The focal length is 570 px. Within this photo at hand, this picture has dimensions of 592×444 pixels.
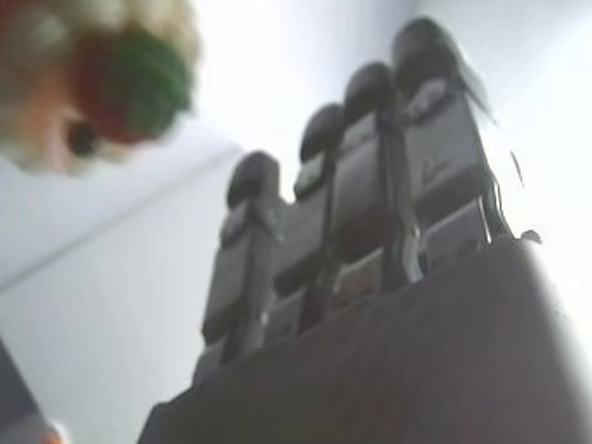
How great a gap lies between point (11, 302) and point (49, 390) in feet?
0.14

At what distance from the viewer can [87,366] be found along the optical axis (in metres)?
0.23

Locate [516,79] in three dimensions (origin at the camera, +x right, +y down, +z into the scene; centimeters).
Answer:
(10.1, -6.6, 27.4)

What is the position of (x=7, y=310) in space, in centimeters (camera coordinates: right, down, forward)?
(-12.4, 3.8, 23.8)

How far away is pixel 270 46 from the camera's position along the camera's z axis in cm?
24.5

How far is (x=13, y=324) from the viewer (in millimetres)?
235

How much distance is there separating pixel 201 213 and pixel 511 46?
0.16 meters

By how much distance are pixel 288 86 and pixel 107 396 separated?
0.532ft

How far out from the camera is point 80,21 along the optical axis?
0.11 m

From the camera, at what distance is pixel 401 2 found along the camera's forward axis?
0.953ft

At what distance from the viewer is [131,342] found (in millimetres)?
236

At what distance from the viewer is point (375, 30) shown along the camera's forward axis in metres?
0.29

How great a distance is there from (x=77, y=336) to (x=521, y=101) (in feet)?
0.75

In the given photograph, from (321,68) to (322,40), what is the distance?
0.02 metres

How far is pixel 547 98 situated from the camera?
267 millimetres

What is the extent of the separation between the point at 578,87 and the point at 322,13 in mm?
112

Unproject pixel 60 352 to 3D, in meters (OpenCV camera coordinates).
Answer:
(-0.098, 0.054, 0.231)

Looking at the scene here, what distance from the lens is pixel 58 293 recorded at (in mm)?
243
